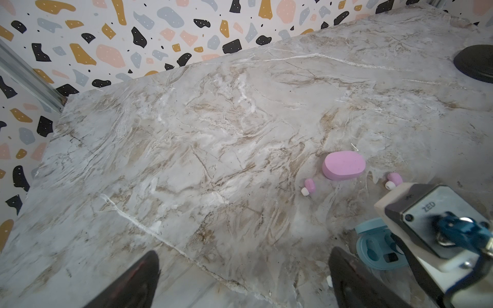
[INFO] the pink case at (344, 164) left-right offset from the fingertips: right: 15.8 centimeters
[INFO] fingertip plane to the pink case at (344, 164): 17.1 centimeters
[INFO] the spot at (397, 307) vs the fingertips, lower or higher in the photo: lower
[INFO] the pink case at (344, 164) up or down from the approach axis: down
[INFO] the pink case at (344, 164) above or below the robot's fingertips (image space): above
